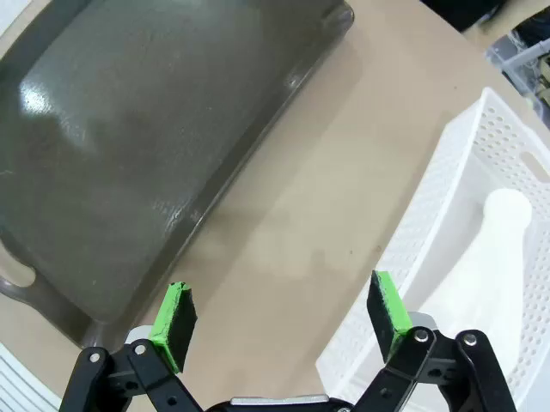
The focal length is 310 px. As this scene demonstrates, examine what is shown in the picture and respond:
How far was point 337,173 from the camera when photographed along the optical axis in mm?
262

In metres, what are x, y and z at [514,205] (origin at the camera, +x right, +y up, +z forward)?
(0.228, 0.009, 0.238)

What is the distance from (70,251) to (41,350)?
0.107m

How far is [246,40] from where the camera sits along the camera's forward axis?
10.05 inches

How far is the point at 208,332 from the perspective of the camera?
238 mm

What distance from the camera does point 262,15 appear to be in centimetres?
26.0

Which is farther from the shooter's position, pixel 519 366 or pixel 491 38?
pixel 491 38

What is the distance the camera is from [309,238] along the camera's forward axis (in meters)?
0.255

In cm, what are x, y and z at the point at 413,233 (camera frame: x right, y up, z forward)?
(10.9, -1.5, 23.1)

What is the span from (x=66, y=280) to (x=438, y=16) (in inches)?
19.62

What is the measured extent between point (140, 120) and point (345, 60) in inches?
7.81

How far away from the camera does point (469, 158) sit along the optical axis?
0.939 ft

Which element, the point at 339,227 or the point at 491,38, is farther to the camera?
the point at 491,38

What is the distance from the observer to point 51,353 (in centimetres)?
21.4

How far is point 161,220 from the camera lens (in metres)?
0.236

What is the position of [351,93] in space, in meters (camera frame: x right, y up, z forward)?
(0.071, 0.113, 0.271)

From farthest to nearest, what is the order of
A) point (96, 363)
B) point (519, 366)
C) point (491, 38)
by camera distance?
1. point (491, 38)
2. point (519, 366)
3. point (96, 363)

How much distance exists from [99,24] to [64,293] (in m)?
0.259

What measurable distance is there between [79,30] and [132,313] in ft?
0.922

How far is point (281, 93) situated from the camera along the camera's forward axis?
0.257 meters

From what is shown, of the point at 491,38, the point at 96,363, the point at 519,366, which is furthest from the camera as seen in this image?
the point at 491,38

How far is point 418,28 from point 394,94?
0.111 meters
